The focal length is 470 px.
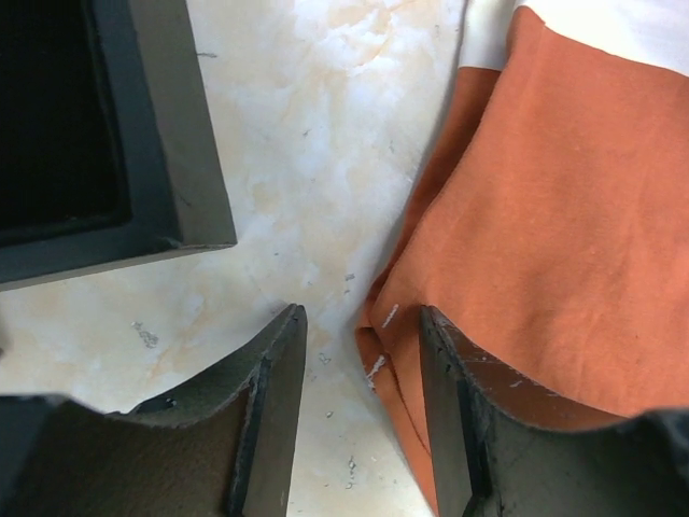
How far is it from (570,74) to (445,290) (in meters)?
0.085

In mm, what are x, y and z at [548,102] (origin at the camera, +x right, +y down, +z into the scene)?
(69, -52, 154)

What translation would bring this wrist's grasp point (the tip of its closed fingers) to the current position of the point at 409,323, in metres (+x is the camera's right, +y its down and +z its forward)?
(0.016, 0.002, 0.002)

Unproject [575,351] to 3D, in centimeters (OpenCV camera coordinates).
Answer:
(8.2, 3.3, 16.1)

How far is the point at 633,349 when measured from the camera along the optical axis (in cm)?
16.4

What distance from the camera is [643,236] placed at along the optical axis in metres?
0.165

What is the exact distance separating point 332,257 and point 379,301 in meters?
0.022

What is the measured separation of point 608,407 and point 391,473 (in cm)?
8.1

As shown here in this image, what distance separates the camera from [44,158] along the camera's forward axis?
0.142m

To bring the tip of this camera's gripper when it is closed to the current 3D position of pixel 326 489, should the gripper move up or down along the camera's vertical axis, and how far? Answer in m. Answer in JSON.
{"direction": "down", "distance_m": 0.059}

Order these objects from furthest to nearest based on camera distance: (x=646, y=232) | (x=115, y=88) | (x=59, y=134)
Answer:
(x=646, y=232), (x=59, y=134), (x=115, y=88)

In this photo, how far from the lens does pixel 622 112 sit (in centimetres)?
15.7

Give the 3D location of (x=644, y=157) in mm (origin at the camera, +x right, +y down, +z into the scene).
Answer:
(107, -36, 161)

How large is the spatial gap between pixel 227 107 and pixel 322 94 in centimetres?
3.1

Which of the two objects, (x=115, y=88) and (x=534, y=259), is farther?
(x=534, y=259)

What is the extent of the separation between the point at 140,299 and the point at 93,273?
0.016 meters

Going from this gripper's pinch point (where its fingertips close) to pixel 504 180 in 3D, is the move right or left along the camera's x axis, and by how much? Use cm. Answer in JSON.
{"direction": "right", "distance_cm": 4.8}

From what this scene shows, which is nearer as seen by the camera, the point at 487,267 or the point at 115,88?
the point at 115,88

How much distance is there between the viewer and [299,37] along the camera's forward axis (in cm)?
15.2

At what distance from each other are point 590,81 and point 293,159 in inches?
4.13

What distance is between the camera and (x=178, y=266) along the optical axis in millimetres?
151

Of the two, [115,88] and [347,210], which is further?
[347,210]

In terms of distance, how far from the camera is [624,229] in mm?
163

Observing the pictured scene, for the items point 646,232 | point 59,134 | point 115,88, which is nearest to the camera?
point 115,88

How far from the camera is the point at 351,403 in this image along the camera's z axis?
6.21 inches

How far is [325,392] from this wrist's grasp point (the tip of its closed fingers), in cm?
2.9

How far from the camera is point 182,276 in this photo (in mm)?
151
